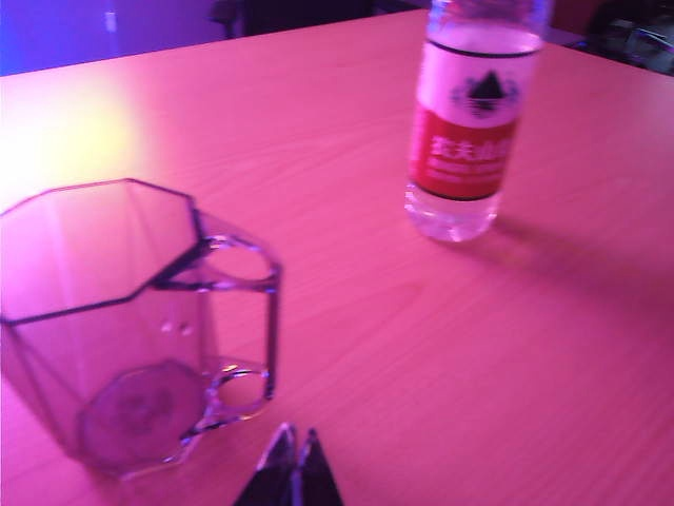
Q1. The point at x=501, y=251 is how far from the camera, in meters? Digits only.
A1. 0.331

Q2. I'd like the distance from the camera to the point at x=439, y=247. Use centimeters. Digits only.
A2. 33.3

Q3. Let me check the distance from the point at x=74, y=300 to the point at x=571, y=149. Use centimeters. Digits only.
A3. 43.4

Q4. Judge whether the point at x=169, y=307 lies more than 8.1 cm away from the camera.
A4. yes

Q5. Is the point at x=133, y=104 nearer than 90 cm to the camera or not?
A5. yes

